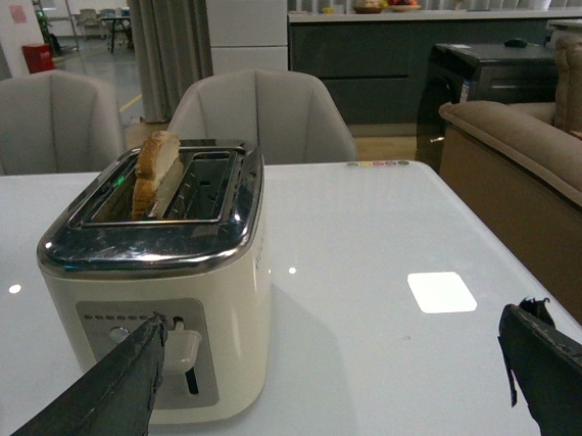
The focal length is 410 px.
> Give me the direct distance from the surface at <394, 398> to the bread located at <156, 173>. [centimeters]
30.0 centimetres
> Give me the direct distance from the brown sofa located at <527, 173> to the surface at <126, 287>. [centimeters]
128.5 centimetres
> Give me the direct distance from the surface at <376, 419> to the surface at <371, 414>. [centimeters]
0.6 centimetres
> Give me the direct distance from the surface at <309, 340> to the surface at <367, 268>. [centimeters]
15.8 centimetres
